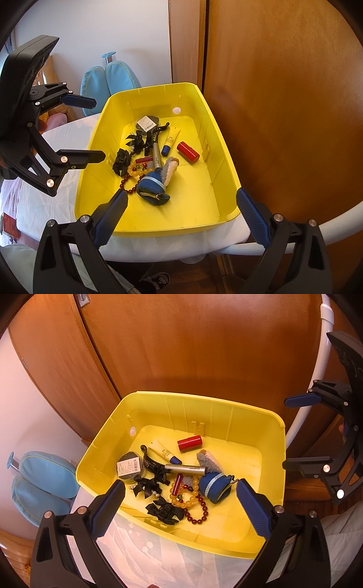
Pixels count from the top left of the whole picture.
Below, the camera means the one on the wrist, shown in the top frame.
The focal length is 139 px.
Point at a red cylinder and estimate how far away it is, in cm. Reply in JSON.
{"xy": [188, 152], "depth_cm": 31.2}
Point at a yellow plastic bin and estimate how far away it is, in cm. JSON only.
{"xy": [204, 108], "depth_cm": 27.6}
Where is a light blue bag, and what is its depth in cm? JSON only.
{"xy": [113, 79], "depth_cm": 71.4}
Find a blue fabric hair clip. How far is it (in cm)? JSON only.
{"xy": [151, 189], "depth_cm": 23.3}
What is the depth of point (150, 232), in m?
0.143
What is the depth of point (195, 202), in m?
0.267
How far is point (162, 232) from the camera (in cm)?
15.9
